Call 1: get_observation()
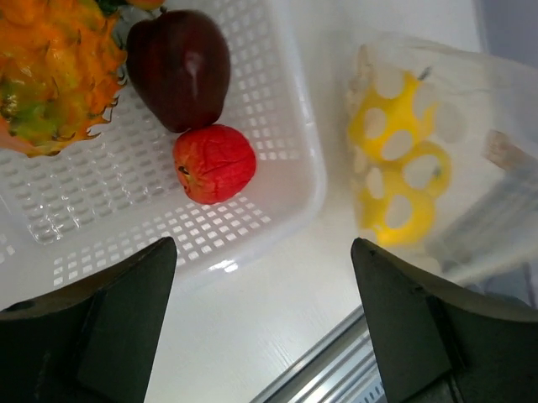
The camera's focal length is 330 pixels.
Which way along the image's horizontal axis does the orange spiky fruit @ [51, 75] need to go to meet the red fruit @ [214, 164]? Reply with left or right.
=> right
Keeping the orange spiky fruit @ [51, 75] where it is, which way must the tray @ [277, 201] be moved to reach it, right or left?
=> left
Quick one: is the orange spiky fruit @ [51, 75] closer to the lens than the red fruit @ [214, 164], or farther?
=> closer
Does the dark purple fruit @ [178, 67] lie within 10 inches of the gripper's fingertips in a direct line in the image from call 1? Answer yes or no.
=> yes
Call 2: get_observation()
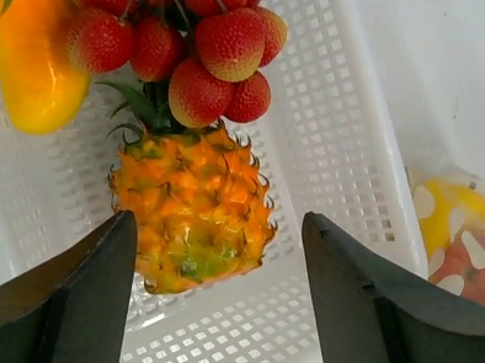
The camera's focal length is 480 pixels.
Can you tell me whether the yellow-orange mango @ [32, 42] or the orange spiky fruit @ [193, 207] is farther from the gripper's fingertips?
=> the yellow-orange mango
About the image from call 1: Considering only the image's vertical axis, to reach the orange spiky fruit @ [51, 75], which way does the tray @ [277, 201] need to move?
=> up
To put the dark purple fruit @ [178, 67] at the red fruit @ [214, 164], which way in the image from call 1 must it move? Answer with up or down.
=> down
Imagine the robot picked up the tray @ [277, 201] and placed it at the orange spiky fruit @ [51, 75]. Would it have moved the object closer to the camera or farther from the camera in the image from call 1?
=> closer
